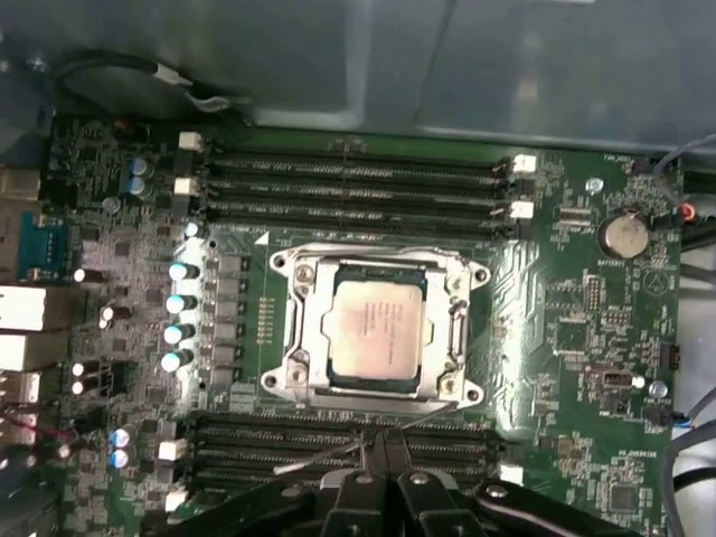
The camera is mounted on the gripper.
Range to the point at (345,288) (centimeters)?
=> 20.0
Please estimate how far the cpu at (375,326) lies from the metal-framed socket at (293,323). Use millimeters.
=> 37
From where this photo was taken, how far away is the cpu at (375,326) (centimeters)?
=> 19.9
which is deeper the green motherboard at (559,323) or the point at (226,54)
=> green motherboard at (559,323)
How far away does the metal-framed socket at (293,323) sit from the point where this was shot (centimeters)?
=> 20.2
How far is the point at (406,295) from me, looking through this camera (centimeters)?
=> 19.9
